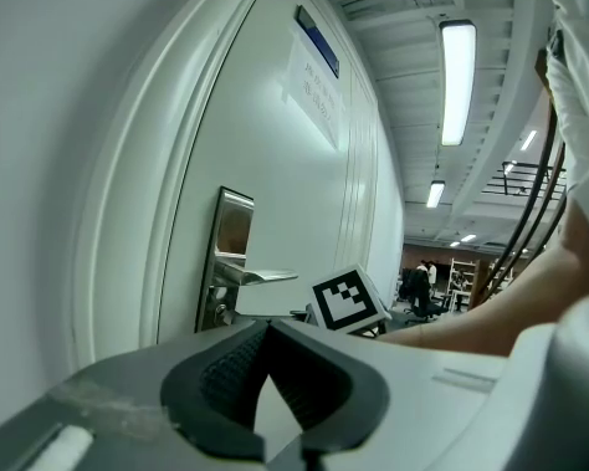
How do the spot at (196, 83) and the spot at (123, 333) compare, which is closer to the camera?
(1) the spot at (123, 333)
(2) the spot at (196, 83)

1

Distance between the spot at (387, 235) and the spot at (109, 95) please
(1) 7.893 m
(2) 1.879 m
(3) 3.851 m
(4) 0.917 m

2

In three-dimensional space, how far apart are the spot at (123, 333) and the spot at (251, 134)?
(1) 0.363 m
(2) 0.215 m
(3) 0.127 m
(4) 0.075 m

1

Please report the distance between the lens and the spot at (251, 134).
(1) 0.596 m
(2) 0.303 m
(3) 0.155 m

2

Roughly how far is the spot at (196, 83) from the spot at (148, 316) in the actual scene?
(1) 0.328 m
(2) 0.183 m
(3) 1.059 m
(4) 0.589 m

1

